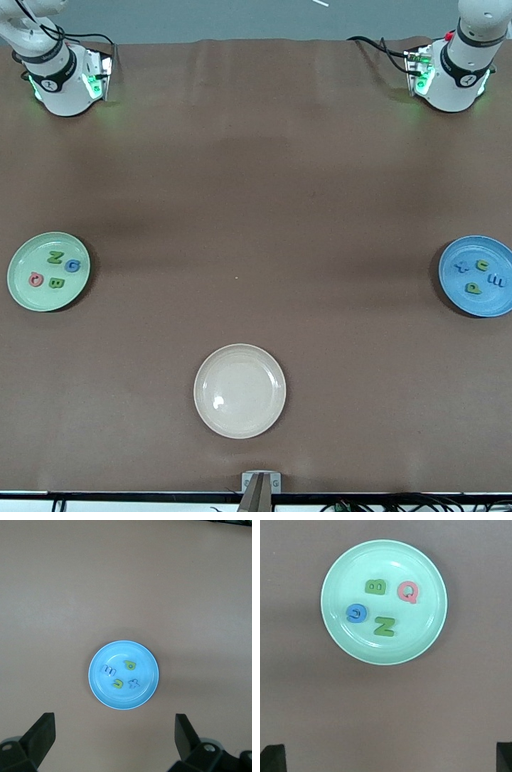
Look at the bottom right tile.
Judging by the image, how wide do you think the green plate at (385, 652) is?
1) 19.8 cm 2) 43.3 cm 3) 9.0 cm
1
The green plate at (385, 652) — depth?
1) 26.5 cm 2) 58.4 cm 3) 128.3 cm
2
